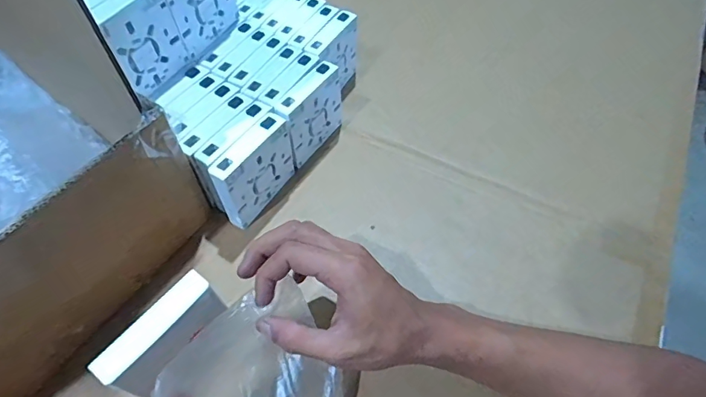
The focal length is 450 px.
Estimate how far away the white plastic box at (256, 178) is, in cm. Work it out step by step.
Endpoints: (288, 127), (217, 197)
Actual size ≈ 9.7 cm
Size in the image = √((288 - 217)² + (197 - 127)²) = 100 px
Distance = focal length × actual size / size in the image = 450 × 9.7 / 100 = 43.6 cm
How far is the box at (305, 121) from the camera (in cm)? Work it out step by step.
Endpoints: (328, 62), (297, 168)
Actual size ≈ 12.0 cm
Size in the image = √((328 - 297)² + (168 - 62)²) = 110 px
Distance = focal length × actual size / size in the image = 450 × 12.0 / 110 = 49.1 cm
